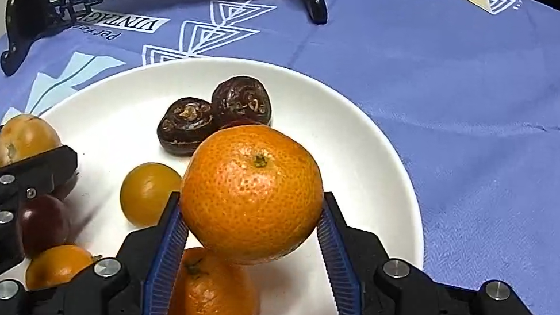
<question>Would the bright orange mandarin at (x=252, y=191) make it through a 95 millimeters-wide passage?</question>
<answer>yep</answer>
<question>So how far away from us is the bright orange mandarin at (x=252, y=191) in this picture (millimeters)? Roughly is fine. Number only.</question>
<answer>95</answer>
